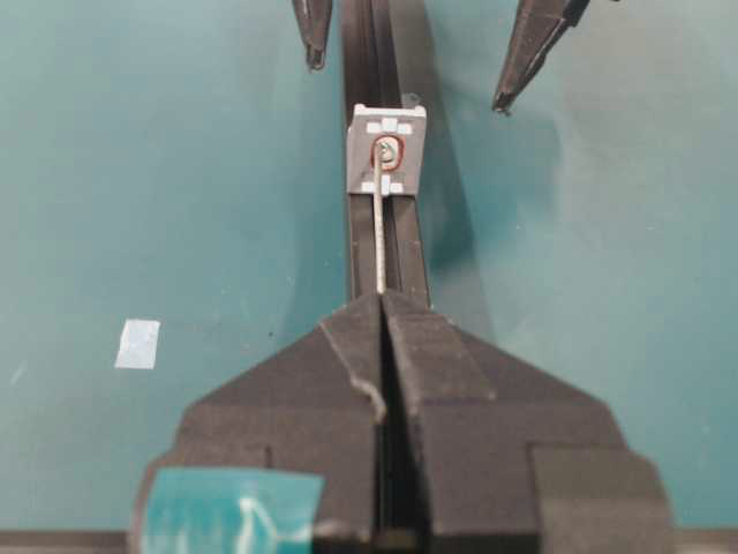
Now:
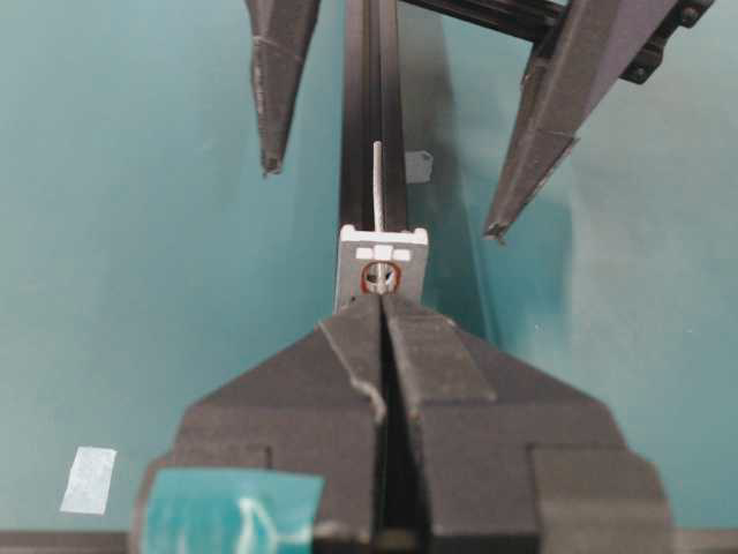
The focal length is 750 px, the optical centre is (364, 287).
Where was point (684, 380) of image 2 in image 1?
[650, 263]
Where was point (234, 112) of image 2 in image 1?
[243, 59]
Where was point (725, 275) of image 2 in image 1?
[686, 183]
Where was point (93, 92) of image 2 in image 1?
[115, 45]
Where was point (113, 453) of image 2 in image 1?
[157, 323]
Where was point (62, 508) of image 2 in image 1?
[117, 364]
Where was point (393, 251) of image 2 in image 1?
[398, 124]
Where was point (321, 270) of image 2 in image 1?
[329, 183]
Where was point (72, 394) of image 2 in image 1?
[117, 280]
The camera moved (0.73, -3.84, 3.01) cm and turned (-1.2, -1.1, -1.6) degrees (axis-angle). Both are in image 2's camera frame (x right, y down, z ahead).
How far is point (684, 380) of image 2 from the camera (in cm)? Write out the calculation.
Match in image 1: (650, 263)
Lens distortion: small
With the camera's turn undone = (650, 263) rotated by (1.2, 1.1, 1.6) degrees = (668, 255)
Shift in y = 255 − 380 = -125 px
Pixels from centre = 255 − 287 = -32 px
Depth = (focal length × move down − pixels from centre × move ahead) ÷ shift = (750 × (-3.84) − (-32) × 3.01) ÷ (-125) = (-2880 − (-96.32)) ÷ (-125) = -2783.68 ÷ (-125) = 22.3 cm
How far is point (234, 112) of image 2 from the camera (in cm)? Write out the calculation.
Match in image 1: (243, 59)
Lens distortion: small
With the camera's turn undone = (243, 59) rotated by (1.2, 1.1, 1.6) degrees = (264, 39)
Shift in y = 39 − 112 = -73 px
Pixels from centre = 39 − 287 = -248 px
Depth = (focal length × move down − pixels from centre × move ahead) ÷ shift = (750 × (-3.84) − (-248) × 3.01) ÷ (-73) = (-2880 − (-746.48)) ÷ (-73) = -2133.52 ÷ (-73) = 29.2 cm
